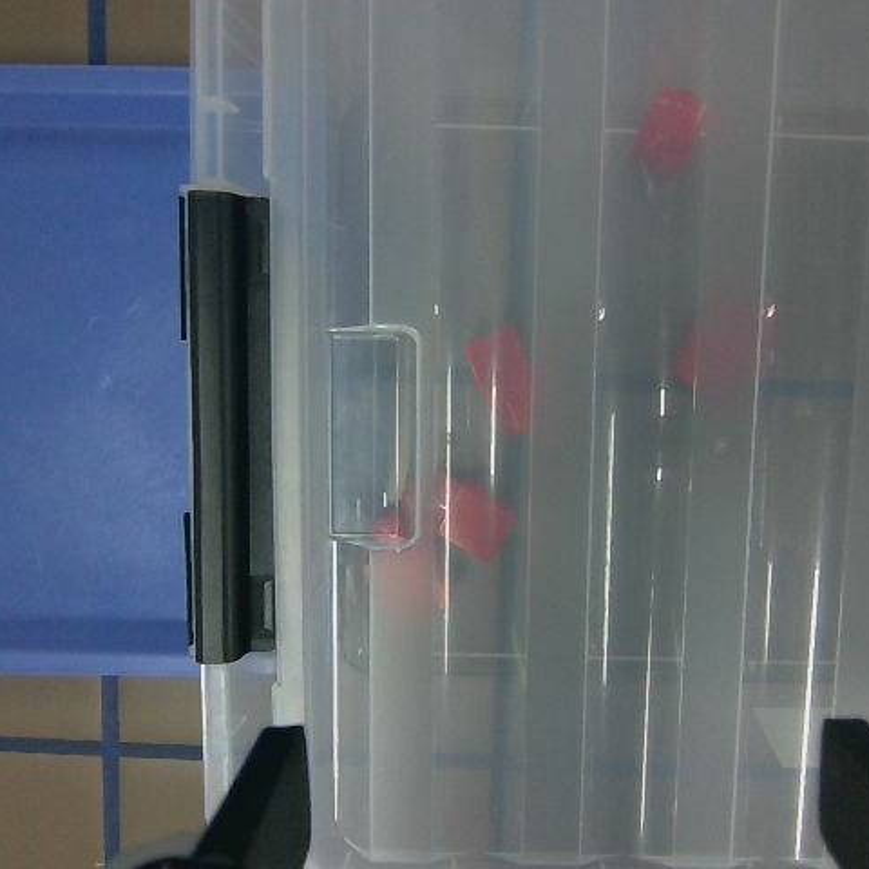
How far is it from the fingertips to the blue tray at pixel (47, 171) (centimeters)? 44
